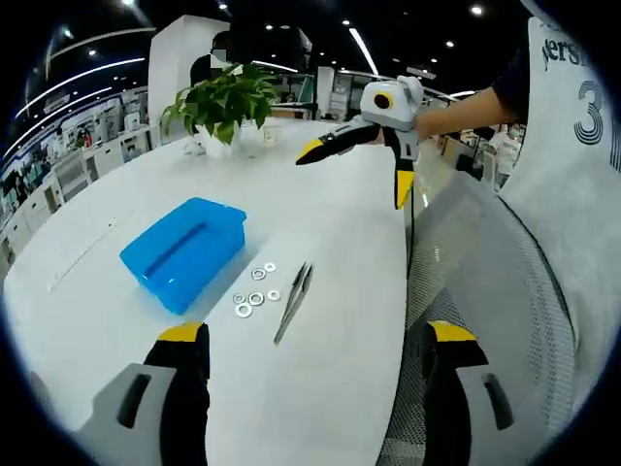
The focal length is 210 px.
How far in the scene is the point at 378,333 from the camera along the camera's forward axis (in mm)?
214

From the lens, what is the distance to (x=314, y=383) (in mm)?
164

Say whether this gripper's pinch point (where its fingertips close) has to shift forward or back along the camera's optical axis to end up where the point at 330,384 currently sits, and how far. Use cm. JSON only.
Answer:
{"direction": "forward", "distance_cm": 4.8}

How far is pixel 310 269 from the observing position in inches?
11.58

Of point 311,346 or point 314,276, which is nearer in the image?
point 311,346

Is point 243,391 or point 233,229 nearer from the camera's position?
point 243,391

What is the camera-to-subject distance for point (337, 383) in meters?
0.17

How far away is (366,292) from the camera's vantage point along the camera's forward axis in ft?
0.87

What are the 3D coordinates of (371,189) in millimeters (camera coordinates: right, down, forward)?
(159, -123, 543)

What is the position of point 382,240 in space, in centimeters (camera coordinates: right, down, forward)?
(12.6, 1.1, 36.0)

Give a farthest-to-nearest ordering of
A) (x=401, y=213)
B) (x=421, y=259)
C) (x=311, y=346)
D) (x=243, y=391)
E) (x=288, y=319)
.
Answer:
(x=401, y=213) → (x=421, y=259) → (x=288, y=319) → (x=311, y=346) → (x=243, y=391)

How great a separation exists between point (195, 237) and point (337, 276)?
0.24 m

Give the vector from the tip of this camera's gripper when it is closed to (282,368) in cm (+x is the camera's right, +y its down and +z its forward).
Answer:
(-3.5, 7.9, 6.0)

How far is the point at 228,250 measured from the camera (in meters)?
0.28

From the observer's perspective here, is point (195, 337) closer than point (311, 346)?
Yes

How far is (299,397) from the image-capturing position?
0.15m

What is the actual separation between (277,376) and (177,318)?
14.4 centimetres

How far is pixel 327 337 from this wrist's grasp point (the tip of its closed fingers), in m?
0.11

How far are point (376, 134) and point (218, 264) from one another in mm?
304

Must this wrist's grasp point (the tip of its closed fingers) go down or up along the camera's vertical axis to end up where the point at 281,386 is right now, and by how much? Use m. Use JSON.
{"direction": "down", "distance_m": 0.092}

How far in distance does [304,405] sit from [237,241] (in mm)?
243

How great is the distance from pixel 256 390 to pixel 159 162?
1.01 meters

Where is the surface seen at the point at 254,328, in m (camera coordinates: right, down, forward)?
(-0.068, 0.108, 0.210)

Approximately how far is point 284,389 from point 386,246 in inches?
11.04

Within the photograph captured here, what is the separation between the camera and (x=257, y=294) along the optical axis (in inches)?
9.84

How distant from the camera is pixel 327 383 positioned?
0.17 m

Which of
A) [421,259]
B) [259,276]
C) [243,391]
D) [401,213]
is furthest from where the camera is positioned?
[401,213]
